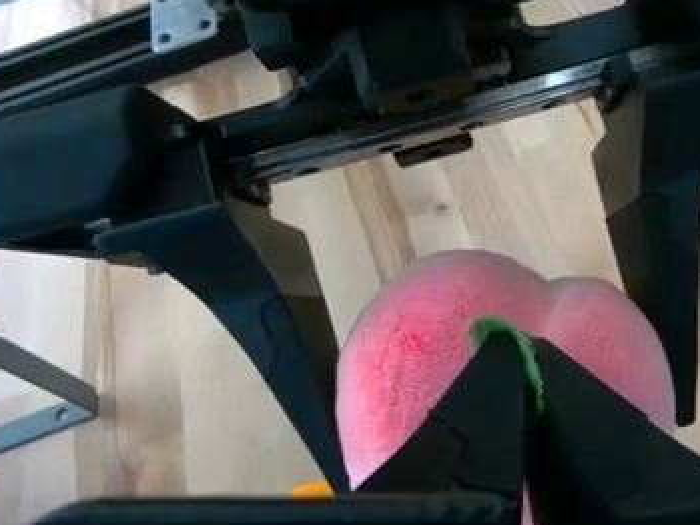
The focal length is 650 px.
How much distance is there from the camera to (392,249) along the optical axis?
0.373 m

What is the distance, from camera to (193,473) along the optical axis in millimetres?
340

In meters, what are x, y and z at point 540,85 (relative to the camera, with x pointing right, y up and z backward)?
(0.043, 0.040, -0.142)

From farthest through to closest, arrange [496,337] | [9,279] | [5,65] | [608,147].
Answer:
1. [5,65]
2. [9,279]
3. [608,147]
4. [496,337]

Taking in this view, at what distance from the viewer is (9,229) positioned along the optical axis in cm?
13.6

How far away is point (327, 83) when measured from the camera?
139 millimetres

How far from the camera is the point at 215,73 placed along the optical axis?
50.2 cm

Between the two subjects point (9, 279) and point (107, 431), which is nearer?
point (107, 431)

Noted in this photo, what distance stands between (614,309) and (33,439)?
0.347m

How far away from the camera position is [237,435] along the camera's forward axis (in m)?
0.343

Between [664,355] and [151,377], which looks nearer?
[664,355]

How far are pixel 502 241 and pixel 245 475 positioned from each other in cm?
17.9

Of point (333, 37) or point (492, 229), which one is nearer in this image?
point (333, 37)

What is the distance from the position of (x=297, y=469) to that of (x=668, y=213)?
241 millimetres

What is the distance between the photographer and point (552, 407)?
7.7cm

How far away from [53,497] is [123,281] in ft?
0.413

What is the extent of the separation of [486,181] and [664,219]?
0.252m

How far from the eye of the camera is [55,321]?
16.57 inches

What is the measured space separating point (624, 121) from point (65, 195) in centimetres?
11.5

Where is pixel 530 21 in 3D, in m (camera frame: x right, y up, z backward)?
(0.126, 0.169, -0.436)

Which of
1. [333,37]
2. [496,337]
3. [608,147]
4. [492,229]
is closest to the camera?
[496,337]

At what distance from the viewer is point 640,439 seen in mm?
65

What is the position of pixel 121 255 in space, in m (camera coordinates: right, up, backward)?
(-0.044, 0.001, -0.136)
